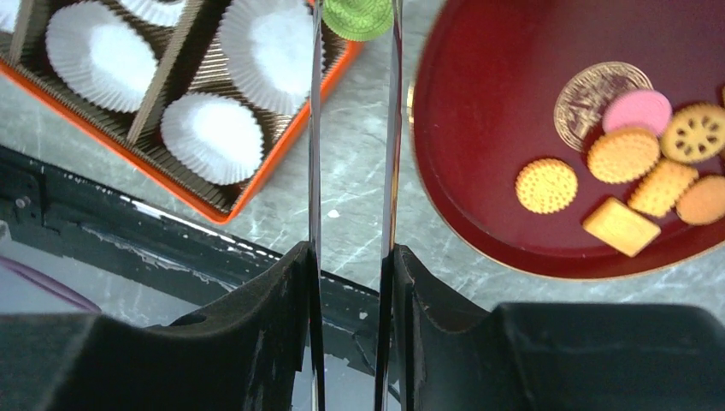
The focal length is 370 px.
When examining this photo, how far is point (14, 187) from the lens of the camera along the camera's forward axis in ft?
1.330

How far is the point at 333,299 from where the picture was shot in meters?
0.426

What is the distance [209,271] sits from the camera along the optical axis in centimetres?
43.2

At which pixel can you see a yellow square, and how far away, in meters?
[622, 226], 0.322 meters

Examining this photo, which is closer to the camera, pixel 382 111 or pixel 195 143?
pixel 382 111

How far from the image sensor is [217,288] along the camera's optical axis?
0.437 m

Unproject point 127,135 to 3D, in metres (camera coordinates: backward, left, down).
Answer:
(-0.312, 0.205, -0.058)

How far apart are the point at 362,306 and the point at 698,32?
1.235 feet

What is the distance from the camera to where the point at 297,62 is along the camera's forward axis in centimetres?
30.2

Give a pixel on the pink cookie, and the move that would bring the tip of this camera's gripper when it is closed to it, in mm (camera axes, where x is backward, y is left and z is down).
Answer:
(637, 111), offset (-129, -209, -88)

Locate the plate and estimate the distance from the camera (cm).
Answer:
(497, 111), 30.2 cm

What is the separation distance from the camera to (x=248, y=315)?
75mm

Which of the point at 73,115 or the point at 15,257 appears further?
the point at 15,257

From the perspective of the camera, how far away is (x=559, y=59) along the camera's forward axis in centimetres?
27.7

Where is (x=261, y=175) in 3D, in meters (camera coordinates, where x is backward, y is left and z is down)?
(-0.298, 0.087, -0.023)

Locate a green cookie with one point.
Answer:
[357,17]

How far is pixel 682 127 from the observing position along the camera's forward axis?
0.914ft

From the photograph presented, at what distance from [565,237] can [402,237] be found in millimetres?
154

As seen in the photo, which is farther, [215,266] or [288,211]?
[215,266]

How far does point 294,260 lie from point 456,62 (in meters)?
0.231

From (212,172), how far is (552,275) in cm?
33.3
